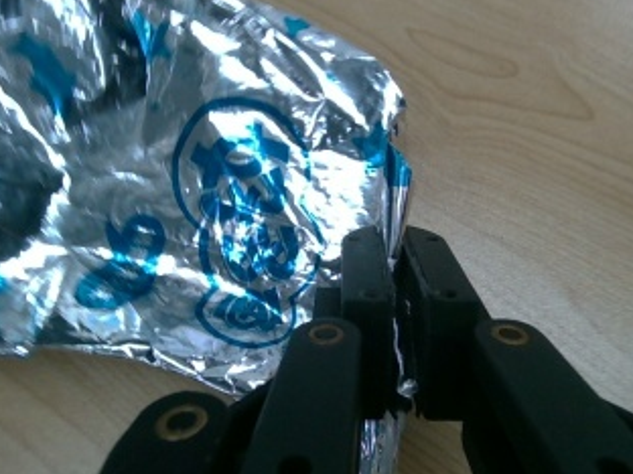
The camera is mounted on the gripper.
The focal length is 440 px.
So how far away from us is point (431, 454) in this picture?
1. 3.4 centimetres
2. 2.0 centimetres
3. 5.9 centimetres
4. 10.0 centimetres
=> 4. 10.0 centimetres
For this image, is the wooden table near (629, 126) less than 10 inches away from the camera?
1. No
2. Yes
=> 2. Yes
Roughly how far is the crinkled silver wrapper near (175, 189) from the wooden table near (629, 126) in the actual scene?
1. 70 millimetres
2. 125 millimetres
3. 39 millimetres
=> 2. 125 millimetres
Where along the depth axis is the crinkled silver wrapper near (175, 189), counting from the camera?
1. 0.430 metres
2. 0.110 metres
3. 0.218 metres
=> 2. 0.110 metres
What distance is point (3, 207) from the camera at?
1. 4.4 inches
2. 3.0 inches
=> 1. 4.4 inches
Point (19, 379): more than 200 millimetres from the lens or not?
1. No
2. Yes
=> 1. No
